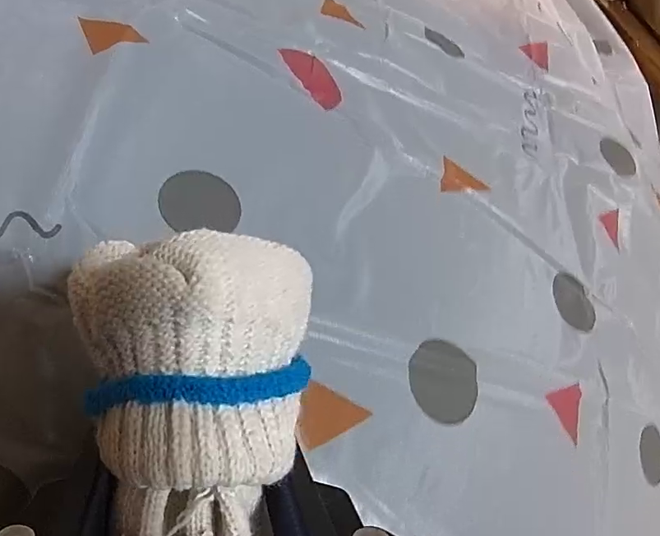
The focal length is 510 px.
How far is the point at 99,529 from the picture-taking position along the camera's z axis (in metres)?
0.077

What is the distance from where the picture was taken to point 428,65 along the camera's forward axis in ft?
0.864

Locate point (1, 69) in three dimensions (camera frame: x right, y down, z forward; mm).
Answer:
(-116, -79, 149)

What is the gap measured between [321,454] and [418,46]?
0.751ft

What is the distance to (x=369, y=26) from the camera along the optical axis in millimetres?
258

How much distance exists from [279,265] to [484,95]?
22.6cm

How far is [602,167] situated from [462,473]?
0.766ft

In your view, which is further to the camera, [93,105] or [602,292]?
[602,292]

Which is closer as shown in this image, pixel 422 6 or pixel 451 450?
pixel 451 450

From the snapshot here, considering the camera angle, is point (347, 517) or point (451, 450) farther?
point (451, 450)

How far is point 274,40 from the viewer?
219 millimetres

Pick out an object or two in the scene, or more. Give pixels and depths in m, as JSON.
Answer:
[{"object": "patterned tablecloth", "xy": [369, 162], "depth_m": 0.204}]

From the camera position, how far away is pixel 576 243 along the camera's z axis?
25.1 cm

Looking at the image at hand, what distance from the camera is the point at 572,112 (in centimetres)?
30.6

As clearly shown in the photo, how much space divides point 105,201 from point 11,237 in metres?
0.032

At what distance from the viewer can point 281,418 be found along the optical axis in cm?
9.5

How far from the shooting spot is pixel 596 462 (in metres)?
0.188

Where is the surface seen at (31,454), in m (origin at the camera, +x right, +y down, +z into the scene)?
(-0.070, 0.045, 0.100)
